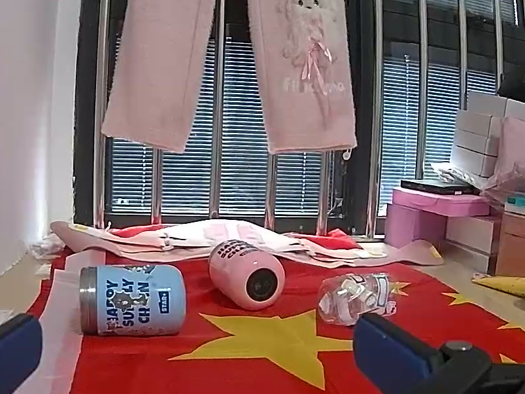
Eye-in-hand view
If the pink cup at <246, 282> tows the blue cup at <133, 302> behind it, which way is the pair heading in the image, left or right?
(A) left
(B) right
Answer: (B)
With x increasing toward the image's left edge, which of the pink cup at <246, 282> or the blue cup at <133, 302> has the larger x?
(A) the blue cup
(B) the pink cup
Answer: (A)
